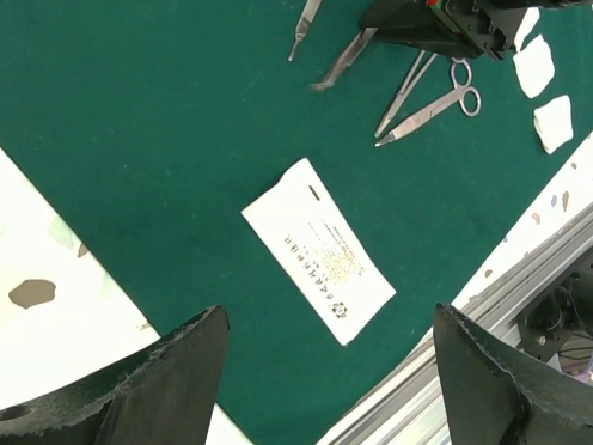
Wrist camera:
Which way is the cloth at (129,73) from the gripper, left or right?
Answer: Left.
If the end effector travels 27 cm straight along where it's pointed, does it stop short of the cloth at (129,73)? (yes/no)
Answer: No.
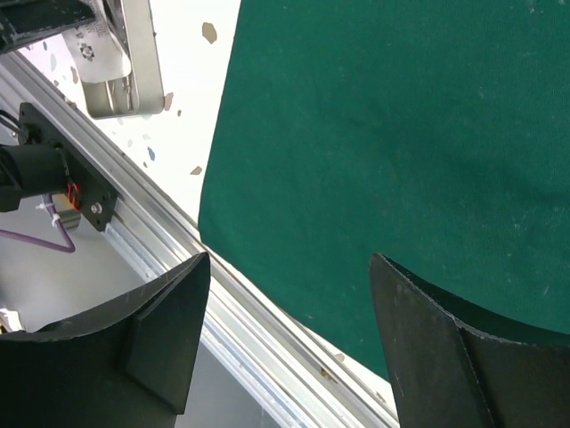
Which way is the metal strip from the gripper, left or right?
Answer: Left.
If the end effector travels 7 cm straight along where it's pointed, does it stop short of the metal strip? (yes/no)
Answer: No.
